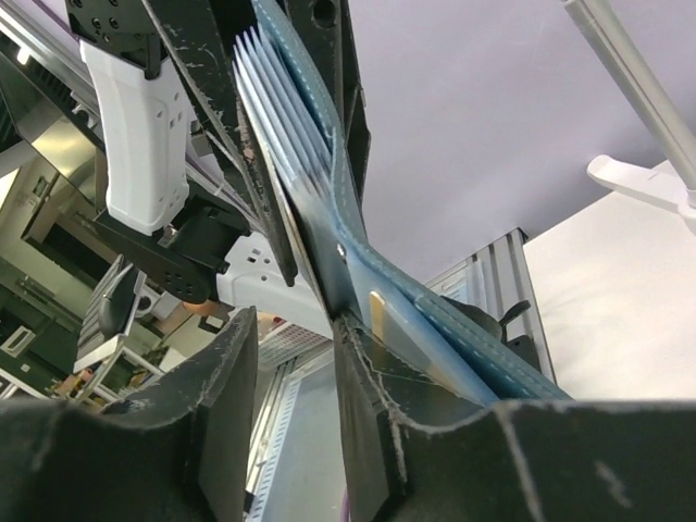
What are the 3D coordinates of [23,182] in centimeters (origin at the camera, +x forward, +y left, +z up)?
(436.8, 324.4, 79.1)

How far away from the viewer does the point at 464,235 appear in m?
0.733

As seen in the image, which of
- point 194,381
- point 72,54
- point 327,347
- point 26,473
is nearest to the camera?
point 26,473

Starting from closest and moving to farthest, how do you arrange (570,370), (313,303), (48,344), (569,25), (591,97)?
(313,303) → (570,370) → (569,25) → (591,97) → (48,344)

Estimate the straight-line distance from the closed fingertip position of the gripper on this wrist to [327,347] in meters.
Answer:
0.775

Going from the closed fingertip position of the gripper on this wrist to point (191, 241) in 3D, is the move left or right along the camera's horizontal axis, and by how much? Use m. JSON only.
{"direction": "left", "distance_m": 0.130}

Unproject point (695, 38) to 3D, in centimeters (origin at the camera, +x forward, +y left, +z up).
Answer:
(54.2, -36.9, 23.8)

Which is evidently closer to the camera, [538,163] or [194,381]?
[194,381]

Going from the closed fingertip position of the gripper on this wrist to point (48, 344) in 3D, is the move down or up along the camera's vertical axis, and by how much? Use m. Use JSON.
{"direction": "down", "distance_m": 0.847}

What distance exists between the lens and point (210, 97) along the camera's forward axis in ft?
0.492

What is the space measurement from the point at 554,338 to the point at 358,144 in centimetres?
40.6

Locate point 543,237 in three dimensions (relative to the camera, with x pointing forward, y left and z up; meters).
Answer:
(0.654, -0.257, 0.031)

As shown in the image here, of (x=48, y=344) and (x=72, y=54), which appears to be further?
(x=48, y=344)

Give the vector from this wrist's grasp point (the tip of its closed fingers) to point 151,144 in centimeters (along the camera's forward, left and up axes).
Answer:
(17.8, 12.5, 10.2)

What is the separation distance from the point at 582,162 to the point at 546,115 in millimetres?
83

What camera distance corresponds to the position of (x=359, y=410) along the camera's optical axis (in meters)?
0.078

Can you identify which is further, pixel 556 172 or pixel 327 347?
pixel 327 347

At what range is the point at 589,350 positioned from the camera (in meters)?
0.479

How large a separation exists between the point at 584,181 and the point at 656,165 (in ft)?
0.276

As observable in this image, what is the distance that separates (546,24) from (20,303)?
210.54 inches

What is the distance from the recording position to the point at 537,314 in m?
0.558

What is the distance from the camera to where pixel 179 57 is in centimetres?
14.8

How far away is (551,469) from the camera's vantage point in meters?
0.033

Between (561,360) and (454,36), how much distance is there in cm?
38.4

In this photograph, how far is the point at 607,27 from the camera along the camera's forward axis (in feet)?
1.263

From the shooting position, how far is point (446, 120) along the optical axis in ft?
2.070

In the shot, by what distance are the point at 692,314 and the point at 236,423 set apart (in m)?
0.466
